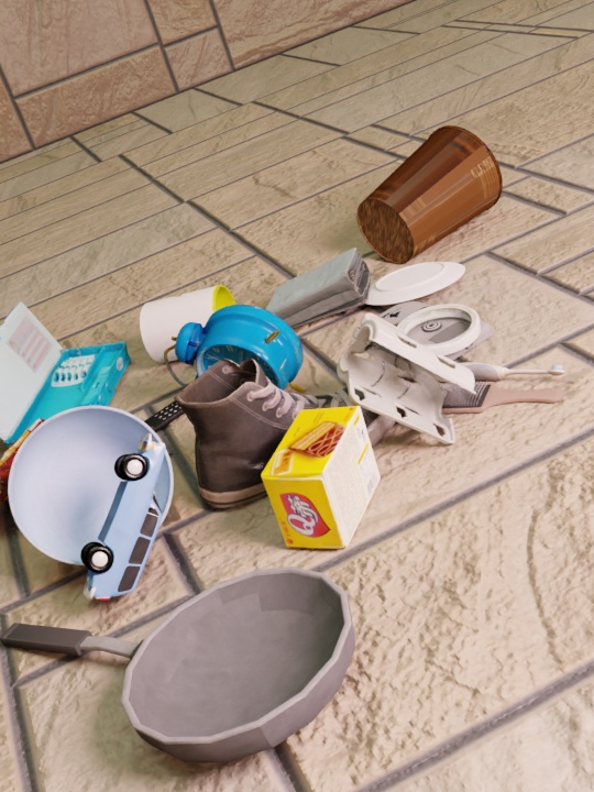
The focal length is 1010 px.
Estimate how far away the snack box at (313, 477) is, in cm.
89.2
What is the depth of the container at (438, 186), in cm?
136.8
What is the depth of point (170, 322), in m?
1.241
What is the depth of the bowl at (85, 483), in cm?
96.5
